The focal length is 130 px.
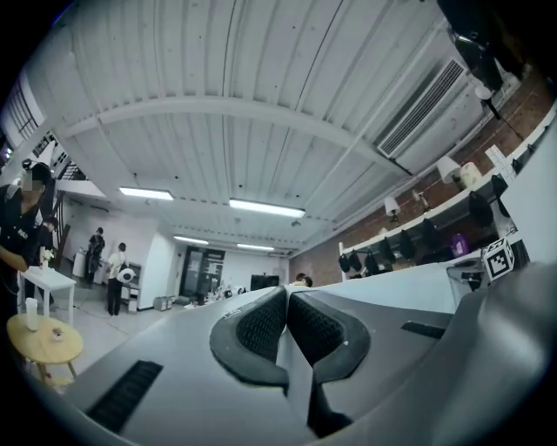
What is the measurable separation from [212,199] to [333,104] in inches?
100.00

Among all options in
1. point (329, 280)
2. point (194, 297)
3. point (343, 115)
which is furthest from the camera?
point (329, 280)

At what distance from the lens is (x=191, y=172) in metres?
1.821

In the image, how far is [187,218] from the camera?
132.45 inches

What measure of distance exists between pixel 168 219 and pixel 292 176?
407.8 cm

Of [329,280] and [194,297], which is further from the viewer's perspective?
[329,280]

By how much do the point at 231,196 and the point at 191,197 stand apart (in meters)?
0.909

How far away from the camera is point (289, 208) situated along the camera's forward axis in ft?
6.791

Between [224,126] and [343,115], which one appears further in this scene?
[224,126]

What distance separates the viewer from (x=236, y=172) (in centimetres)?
190.0

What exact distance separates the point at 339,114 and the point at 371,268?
168.8cm

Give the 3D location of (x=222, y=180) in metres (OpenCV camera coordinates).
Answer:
(-1.001, -0.703, 2.045)

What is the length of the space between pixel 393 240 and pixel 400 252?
27.1cm

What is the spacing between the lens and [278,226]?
11.906 ft

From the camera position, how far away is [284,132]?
1333mm

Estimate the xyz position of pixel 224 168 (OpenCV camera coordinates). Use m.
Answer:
(-0.859, -0.814, 1.811)

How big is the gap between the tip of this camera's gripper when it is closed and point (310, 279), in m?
1.924

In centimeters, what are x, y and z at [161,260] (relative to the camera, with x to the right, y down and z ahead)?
(-412.3, 128.2, 348.6)

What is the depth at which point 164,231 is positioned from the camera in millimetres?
3577

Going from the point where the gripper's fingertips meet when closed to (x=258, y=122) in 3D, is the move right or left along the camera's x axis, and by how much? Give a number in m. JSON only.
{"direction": "left", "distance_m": 0.269}

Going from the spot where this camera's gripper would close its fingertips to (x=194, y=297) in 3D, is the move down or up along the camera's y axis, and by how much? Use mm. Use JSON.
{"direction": "down", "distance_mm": 1596}

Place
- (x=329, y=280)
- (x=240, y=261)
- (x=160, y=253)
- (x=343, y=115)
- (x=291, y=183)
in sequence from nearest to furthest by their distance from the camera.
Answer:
(x=343, y=115) → (x=291, y=183) → (x=329, y=280) → (x=160, y=253) → (x=240, y=261)

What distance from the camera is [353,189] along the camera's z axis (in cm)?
214.3

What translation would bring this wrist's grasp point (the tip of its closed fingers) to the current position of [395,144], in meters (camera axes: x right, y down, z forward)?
(1.177, -0.875, 0.889)

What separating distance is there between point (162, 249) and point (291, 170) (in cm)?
483.5

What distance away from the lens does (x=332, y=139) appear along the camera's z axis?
116.3 cm
